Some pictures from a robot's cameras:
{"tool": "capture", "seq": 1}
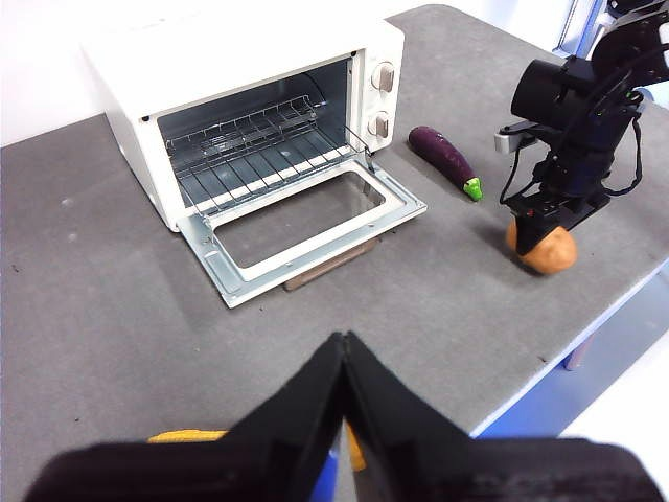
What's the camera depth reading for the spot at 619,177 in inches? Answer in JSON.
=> {"result_in": 29.4}
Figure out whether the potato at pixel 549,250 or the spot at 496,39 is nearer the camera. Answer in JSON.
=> {"result": "potato at pixel 549,250"}
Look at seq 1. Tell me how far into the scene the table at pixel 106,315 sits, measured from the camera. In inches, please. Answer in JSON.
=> {"result_in": 22.2}
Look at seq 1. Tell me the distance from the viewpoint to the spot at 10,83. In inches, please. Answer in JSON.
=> {"result_in": 28.0}
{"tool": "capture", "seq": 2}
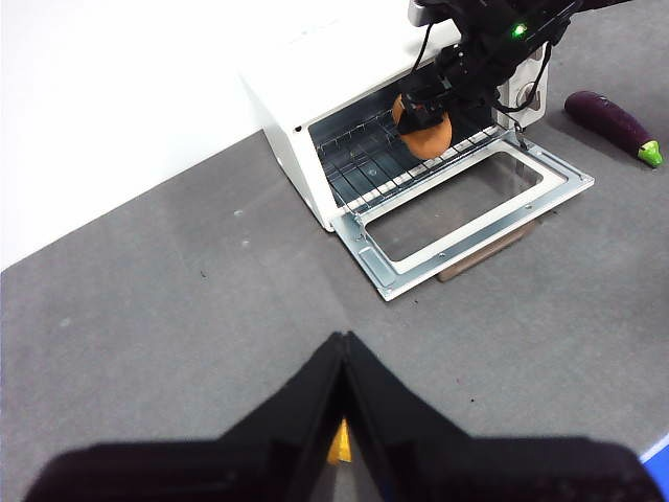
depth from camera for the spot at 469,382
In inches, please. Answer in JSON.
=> {"result_in": 19.5}
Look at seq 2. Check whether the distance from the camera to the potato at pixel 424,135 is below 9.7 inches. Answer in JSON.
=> {"result": false}
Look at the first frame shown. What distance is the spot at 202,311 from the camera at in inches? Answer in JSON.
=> {"result_in": 22.4}
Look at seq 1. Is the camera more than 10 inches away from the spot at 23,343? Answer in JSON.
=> {"result": true}
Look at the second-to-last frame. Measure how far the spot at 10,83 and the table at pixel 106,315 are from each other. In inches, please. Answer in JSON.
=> {"result_in": 16.6}
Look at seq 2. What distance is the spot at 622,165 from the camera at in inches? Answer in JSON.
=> {"result_in": 24.7}
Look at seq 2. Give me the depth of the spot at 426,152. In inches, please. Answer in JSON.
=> {"result_in": 24.0}
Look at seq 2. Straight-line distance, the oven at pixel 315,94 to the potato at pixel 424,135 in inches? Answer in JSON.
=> {"result_in": 5.6}
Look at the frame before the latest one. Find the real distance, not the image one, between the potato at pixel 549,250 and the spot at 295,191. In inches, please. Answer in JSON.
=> {"result_in": 13.3}
